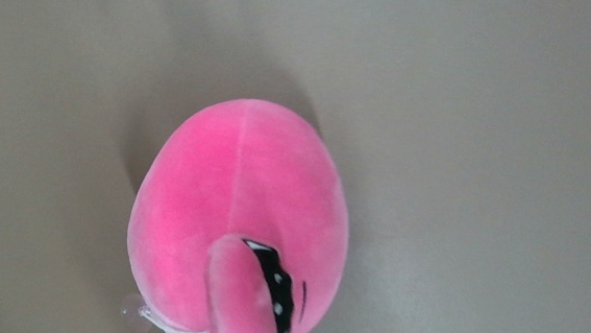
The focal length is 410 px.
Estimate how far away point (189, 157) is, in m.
0.220
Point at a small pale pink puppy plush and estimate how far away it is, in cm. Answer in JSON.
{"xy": [268, 275], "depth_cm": 17.2}
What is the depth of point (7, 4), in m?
0.282
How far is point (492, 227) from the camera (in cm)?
31.6
